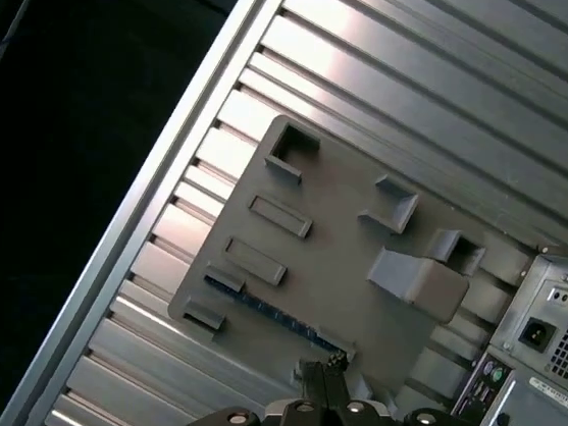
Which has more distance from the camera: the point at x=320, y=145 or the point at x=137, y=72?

point at x=137, y=72

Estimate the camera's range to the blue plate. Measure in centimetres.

no blue plate visible

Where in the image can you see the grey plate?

x=328, y=257

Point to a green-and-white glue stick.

green-and-white glue stick not found

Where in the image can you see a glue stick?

not found

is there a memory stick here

yes

